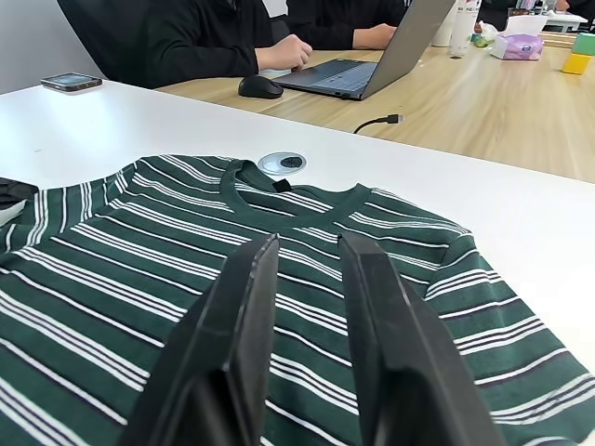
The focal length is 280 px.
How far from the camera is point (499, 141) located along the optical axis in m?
0.404

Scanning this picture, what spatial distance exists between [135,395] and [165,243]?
120 mm

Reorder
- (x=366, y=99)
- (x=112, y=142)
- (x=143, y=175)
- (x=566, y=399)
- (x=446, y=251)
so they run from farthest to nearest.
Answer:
(x=366, y=99)
(x=112, y=142)
(x=143, y=175)
(x=446, y=251)
(x=566, y=399)

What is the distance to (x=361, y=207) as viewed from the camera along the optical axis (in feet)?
0.890

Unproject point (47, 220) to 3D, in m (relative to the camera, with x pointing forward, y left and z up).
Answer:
(0.256, 0.229, 0.014)

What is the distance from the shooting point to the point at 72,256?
225 mm

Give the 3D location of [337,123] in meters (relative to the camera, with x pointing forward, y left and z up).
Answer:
(0.469, -0.061, 0.188)

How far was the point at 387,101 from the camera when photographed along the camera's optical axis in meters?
0.554

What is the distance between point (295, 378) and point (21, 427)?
0.462ft

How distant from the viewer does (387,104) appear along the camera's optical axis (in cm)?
53.8

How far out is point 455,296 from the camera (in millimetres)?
185

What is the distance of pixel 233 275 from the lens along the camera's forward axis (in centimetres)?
6.9

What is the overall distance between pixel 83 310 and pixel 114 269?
0.036 meters

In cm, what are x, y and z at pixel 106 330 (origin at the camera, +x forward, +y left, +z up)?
(17.9, 12.3, -5.9)

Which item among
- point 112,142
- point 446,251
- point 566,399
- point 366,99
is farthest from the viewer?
point 366,99

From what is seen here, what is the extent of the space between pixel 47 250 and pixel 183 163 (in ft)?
0.494

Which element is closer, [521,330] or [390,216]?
[521,330]

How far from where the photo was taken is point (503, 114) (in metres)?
0.482

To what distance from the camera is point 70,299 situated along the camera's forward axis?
0.196m

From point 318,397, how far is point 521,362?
11.4cm

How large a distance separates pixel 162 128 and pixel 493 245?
0.475 metres

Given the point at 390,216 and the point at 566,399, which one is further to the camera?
the point at 390,216
